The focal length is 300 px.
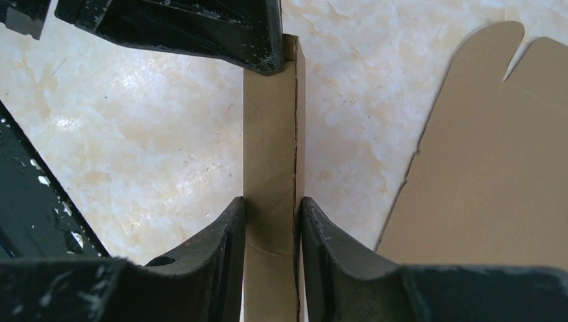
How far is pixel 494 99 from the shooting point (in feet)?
0.98

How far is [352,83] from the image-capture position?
287mm

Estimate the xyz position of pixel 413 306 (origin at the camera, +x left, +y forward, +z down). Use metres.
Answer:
(-0.014, 0.031, 0.015)

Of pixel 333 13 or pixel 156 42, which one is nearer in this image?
pixel 156 42

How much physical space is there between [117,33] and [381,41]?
257 mm

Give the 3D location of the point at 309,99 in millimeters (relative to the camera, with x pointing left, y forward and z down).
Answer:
(-24, 284, -59)

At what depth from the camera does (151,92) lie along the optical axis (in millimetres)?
272

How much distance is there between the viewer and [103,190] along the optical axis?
0.27 meters

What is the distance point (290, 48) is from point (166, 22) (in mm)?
56

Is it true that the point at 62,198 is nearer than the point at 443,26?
Yes

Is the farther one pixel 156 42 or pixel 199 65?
pixel 199 65

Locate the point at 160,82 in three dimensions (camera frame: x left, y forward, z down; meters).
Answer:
(0.115, 0.273, -0.073)

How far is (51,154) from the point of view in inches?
10.44

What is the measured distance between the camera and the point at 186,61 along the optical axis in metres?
0.28

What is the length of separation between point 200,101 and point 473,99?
0.890 feet

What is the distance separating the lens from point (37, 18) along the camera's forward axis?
7.9 cm

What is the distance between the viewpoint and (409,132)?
0.959ft

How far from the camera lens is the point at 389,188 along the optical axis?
29.1 centimetres

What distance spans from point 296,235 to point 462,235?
23.3 cm

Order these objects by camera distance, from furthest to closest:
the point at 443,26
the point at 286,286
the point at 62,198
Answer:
the point at 443,26 → the point at 62,198 → the point at 286,286

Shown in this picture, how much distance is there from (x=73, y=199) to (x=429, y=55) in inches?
14.50

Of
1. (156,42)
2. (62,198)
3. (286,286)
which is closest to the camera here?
(156,42)

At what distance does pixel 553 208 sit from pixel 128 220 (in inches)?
16.78
